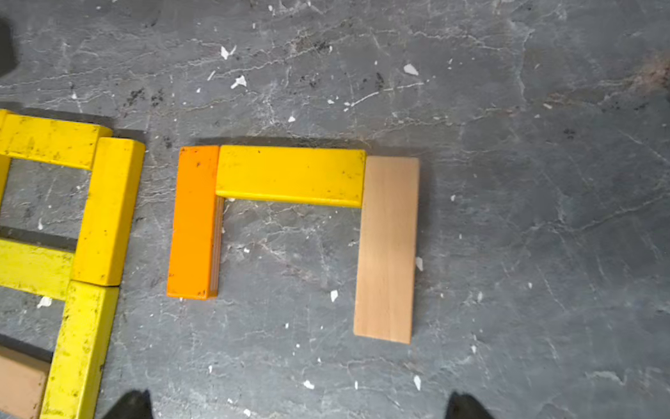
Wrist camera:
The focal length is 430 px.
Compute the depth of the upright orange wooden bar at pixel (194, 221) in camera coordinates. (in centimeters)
Relative to the camera, the upright orange wooden bar at pixel (194, 221) sits at a depth of 26.1 cm.
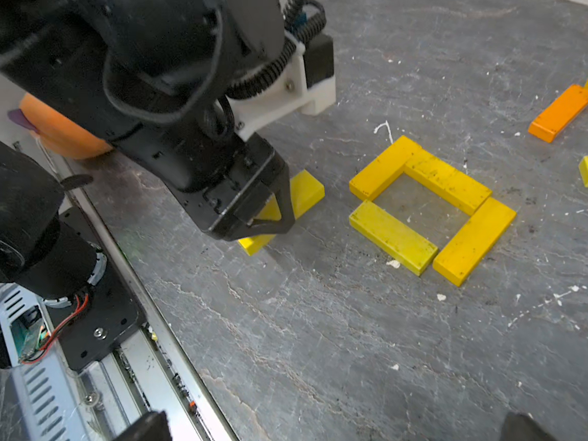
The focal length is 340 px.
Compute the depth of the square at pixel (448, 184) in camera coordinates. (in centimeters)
Relative to the camera, the square at pixel (448, 184) sits at a depth of 33.8 cm.
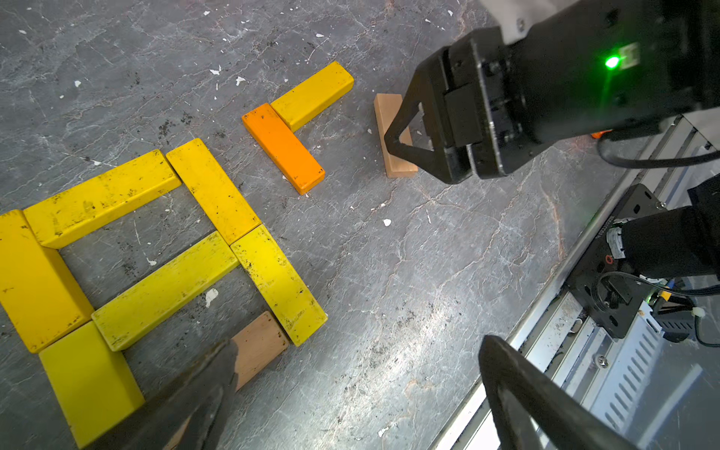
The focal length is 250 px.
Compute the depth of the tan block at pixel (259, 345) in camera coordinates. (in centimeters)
Relative to the camera, the tan block at pixel (259, 345) sits at a depth of 18.0 cm.
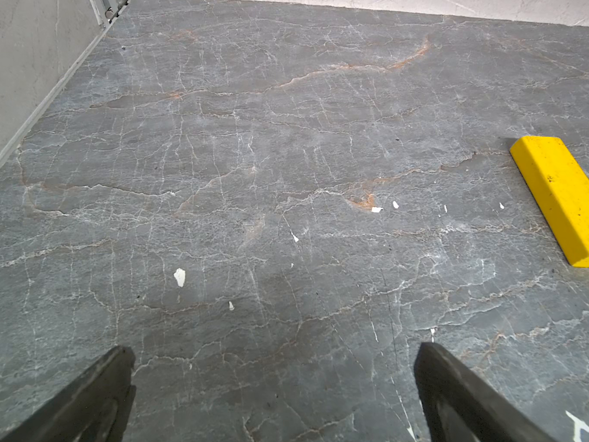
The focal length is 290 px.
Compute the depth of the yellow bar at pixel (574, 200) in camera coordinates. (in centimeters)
Relative to the camera, the yellow bar at pixel (574, 200) sits at a depth of 19.5 cm.
